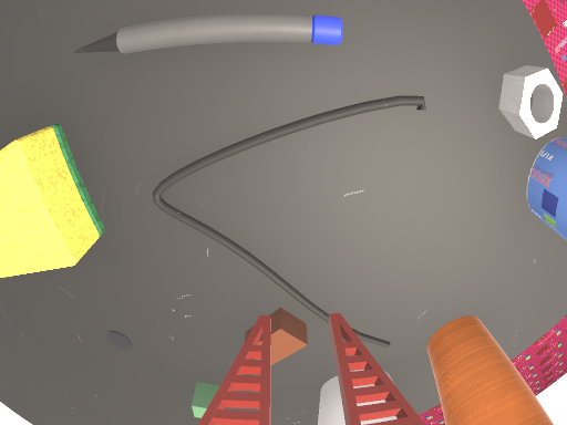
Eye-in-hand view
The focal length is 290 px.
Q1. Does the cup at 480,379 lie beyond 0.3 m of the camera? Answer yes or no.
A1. no

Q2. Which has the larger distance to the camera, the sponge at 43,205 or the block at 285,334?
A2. the block

